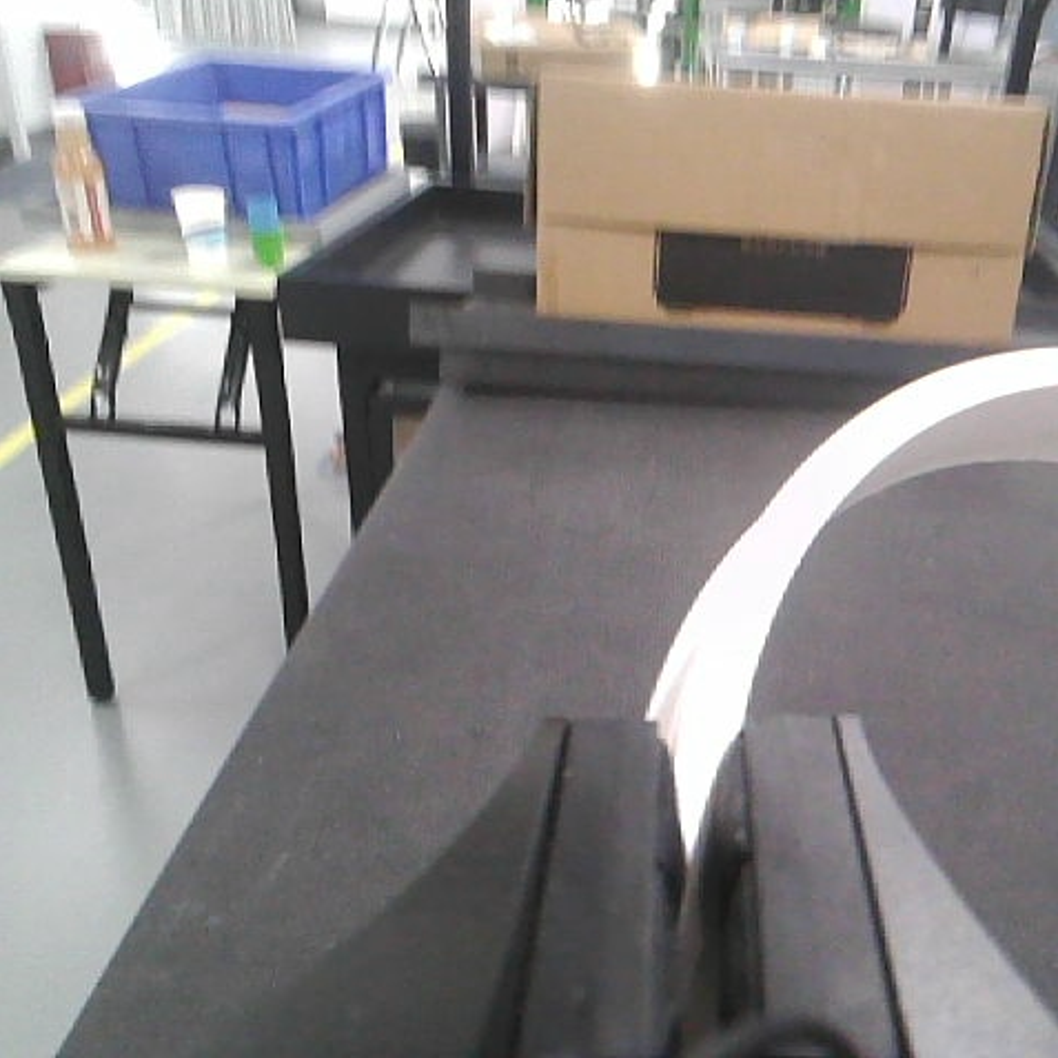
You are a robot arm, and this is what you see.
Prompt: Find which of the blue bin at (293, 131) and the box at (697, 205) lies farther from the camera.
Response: The blue bin.

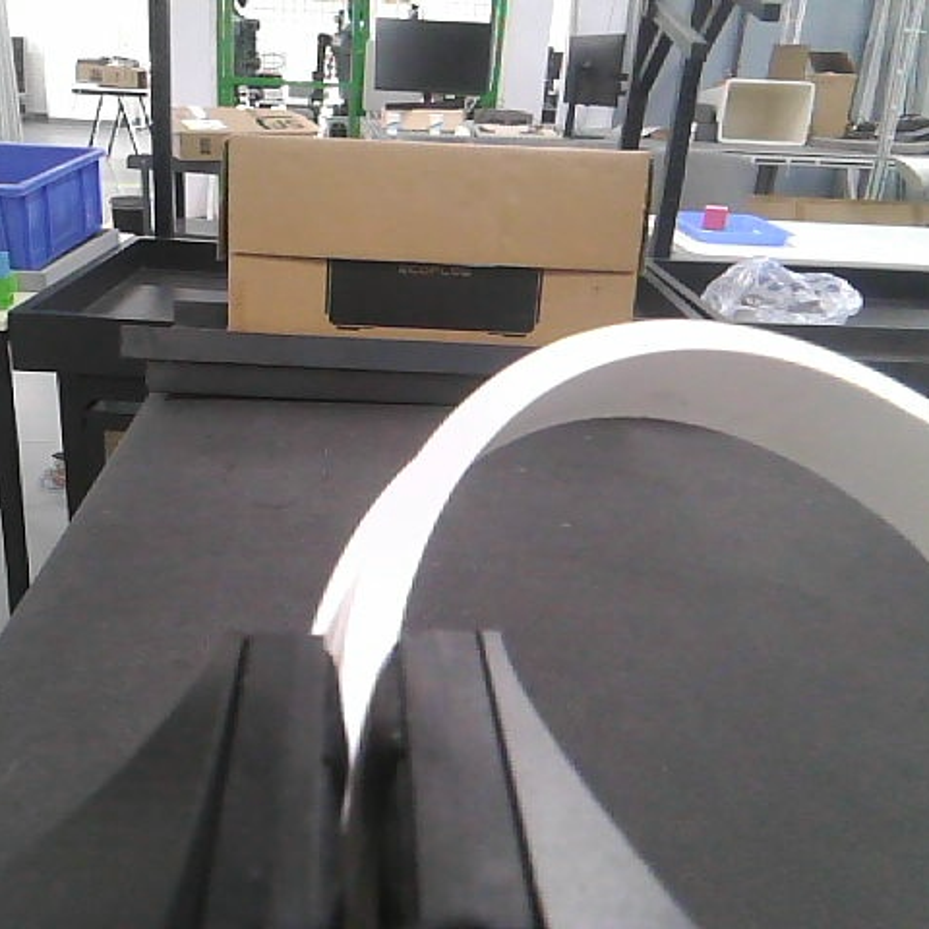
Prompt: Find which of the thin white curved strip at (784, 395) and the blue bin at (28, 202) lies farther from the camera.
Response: The blue bin.

